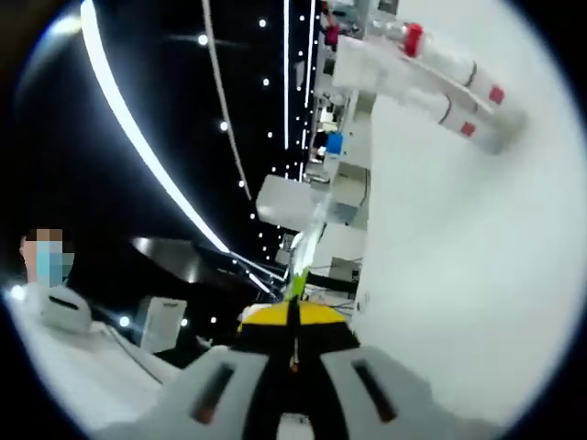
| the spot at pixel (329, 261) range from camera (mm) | 1933 |
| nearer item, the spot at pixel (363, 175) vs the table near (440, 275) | table near (440, 275) |
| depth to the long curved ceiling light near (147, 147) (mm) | 1384 |
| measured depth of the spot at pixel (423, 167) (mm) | 283 |
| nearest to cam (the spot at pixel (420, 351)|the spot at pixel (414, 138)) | spot at pixel (420, 351) |
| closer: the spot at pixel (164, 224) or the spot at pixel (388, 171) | spot at pixel (388, 171) |
